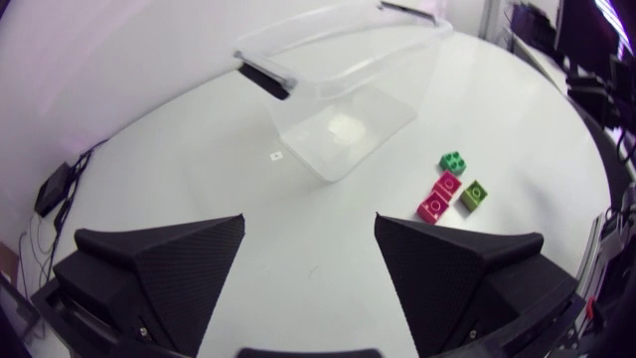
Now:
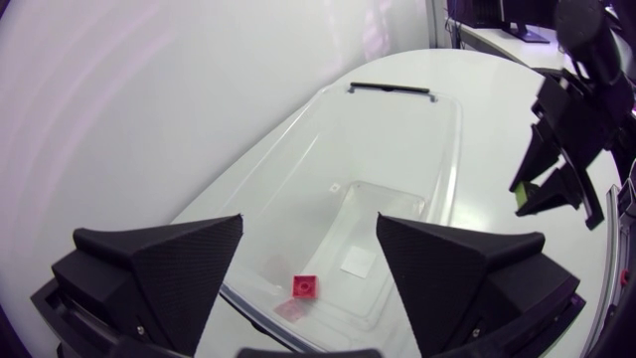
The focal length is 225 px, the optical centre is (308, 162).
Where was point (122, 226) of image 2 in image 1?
[163, 74]
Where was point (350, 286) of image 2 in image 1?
[331, 144]
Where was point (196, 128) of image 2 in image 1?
[256, 17]
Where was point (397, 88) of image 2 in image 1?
[412, 9]
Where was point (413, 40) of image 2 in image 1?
[470, 32]
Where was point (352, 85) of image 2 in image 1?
[382, 3]
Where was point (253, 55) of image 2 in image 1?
out of view
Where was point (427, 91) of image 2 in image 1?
[432, 17]
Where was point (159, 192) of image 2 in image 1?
[207, 56]
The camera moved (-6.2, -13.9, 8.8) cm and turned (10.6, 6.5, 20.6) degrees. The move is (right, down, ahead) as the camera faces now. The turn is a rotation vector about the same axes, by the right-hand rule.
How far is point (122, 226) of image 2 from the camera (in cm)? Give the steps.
Same point in image 1: (163, 74)
Lens distortion: too large to triangulate
Depth: about 38.0 cm
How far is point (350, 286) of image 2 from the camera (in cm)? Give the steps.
Same point in image 1: (331, 144)
Lens distortion: too large to triangulate
Depth: about 27.3 cm
